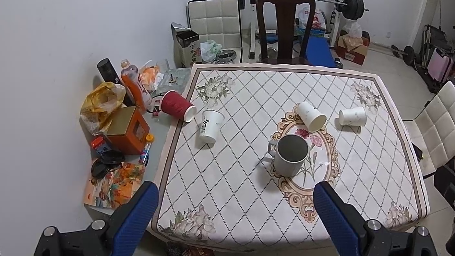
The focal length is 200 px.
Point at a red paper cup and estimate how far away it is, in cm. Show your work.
Position in the image: (178, 105)
Edges: (173, 117), (184, 97)
Size in pixels = sqrt((184 - 173)^2 + (117 - 97)^2) = 23 px
Real size ≈ 7.7 cm
Depth = focal length * real size / size in pixels = 200 * 7.7 / 23 = 67.0 cm
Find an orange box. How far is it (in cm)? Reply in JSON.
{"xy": [128, 129], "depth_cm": 54.3}
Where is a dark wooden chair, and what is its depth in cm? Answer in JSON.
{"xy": [284, 26], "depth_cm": 125.2}
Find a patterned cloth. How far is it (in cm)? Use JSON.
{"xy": [233, 198], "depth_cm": 51.3}
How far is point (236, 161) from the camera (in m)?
0.583
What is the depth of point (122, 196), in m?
0.486
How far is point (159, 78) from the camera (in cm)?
82.1
